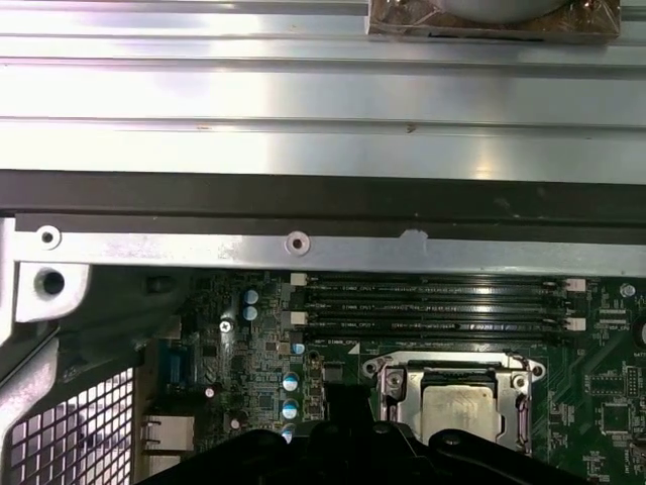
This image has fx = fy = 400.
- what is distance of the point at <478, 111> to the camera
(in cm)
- 25.8 centimeters
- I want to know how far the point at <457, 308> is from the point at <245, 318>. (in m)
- 0.118 meters
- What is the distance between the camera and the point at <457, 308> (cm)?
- 22.4 centimeters
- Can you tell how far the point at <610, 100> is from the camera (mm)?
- 257 millimeters
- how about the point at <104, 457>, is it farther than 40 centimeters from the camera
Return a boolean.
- false
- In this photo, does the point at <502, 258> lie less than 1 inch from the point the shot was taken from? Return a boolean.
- false
